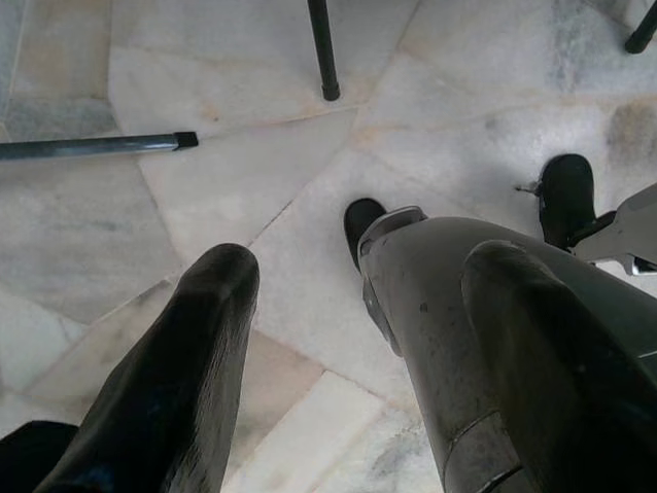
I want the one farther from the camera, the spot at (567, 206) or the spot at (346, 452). the spot at (346, 452)
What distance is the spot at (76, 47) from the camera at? 55.8 centimetres
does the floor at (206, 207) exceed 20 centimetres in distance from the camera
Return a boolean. true
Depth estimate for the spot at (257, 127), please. 57.5 centimetres
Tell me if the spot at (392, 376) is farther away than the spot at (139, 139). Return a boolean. true
